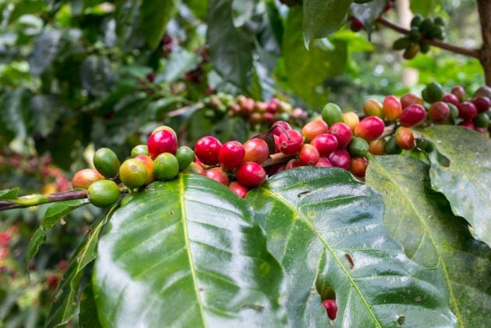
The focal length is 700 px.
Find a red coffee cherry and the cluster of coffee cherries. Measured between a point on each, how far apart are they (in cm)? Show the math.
Red coffee cherry: pixel (251, 174), depth ≈ 32.3 cm
Cluster of coffee cherries: pixel (256, 109), depth ≈ 59.5 cm
Gap in the image plane ≈ 5.1 cm
Depth gap = 59.5 − 32.3 = 27.2 cm
Distance = √(gap in the image plane² + depth gap²) = √(5.1² + 27.2²) = 27.7 cm
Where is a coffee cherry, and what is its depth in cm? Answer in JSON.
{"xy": [103, 193], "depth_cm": 30.8}
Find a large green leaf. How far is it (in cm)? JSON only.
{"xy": [309, 62], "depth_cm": 54.9}
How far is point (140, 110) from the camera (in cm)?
65.4
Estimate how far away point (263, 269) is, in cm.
27.9
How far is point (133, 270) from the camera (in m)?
0.28
